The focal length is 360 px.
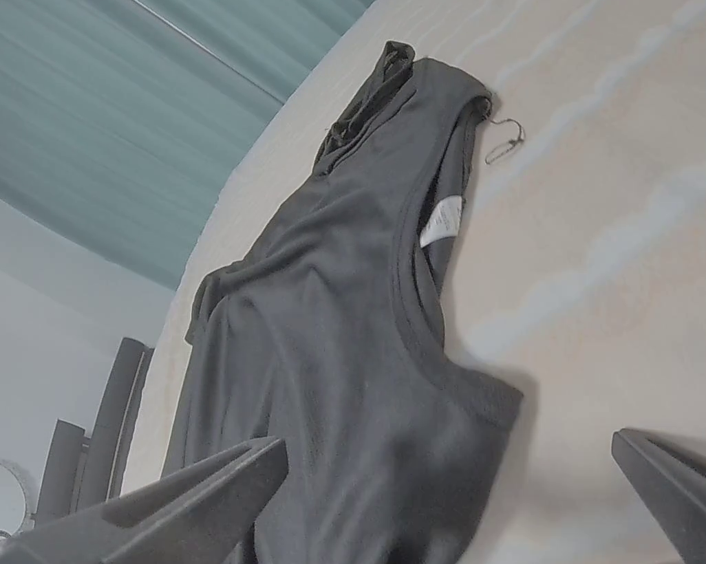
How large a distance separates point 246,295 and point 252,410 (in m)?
0.16

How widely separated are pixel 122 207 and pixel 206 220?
551 millimetres

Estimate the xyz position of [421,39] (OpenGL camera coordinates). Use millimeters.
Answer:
(68, 285, -362)

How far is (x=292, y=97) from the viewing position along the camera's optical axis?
4.084 ft

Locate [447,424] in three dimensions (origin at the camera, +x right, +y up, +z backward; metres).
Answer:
(0.031, -0.050, -0.117)

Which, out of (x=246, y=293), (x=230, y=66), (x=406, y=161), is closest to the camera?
(x=406, y=161)

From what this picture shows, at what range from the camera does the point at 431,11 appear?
15.56 inches

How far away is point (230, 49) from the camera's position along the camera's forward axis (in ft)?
4.79

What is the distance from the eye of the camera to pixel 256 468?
8.5 centimetres

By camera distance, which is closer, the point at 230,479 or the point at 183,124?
the point at 230,479

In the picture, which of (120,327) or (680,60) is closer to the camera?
(680,60)

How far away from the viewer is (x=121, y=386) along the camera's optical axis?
2055 millimetres

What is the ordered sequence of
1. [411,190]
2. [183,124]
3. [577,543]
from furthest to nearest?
[183,124]
[411,190]
[577,543]

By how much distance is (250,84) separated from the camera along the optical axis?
62.51 inches

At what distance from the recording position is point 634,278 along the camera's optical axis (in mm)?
88

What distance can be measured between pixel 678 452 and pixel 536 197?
11.1 cm

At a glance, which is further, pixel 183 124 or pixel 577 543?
pixel 183 124

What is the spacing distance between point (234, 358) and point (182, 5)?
67.67 inches

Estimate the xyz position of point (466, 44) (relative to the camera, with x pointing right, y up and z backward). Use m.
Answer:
(0.089, 0.204, -0.257)

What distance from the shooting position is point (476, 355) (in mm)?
128

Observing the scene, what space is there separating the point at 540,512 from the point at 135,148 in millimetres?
2287

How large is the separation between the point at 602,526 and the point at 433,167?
7.14 inches

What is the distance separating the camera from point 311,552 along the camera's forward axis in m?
0.15
